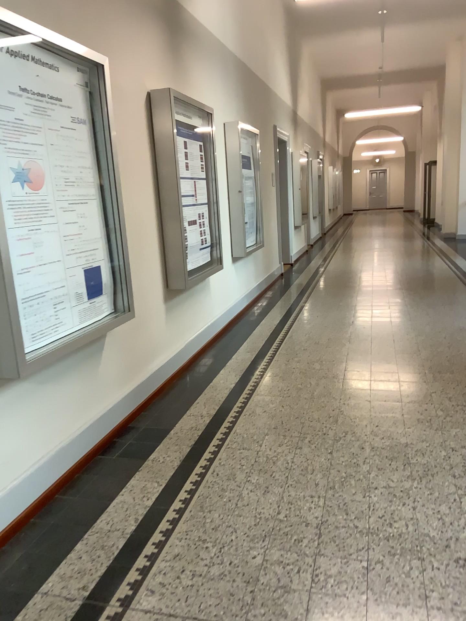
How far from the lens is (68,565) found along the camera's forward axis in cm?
209

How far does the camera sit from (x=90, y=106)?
2.85 metres

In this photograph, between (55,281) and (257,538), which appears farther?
(55,281)

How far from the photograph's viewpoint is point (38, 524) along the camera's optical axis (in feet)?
7.75

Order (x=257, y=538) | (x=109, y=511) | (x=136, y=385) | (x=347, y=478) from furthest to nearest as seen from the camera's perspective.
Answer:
(x=136, y=385) > (x=347, y=478) > (x=109, y=511) > (x=257, y=538)

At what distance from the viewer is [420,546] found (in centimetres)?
209

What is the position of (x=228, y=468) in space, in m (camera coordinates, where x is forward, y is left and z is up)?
(2.75, 0.03, -0.85)

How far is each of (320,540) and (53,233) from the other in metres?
1.85

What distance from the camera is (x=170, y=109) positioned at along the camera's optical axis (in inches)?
148

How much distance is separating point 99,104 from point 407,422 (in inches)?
103

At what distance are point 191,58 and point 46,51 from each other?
2439 millimetres

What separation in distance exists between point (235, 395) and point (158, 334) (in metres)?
0.73

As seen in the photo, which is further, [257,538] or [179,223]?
[179,223]

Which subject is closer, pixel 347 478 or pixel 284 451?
pixel 347 478

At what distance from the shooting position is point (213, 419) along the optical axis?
335cm

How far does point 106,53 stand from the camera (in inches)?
125

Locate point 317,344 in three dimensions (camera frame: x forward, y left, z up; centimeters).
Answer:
(485, -79, -34)

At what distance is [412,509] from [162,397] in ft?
6.55

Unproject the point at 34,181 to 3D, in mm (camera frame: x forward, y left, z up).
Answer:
(2373, 916, 581)

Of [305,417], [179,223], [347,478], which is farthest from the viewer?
[179,223]

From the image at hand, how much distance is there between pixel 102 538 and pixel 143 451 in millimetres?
778

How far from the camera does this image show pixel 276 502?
2.43 meters

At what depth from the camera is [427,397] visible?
351cm
